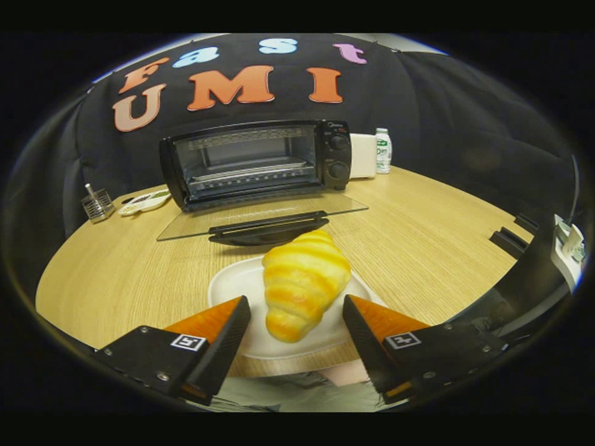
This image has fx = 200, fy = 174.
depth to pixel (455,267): 20 cm.
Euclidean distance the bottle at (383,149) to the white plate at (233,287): 62 cm.
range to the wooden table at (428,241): 25 cm.
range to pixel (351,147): 38 cm.
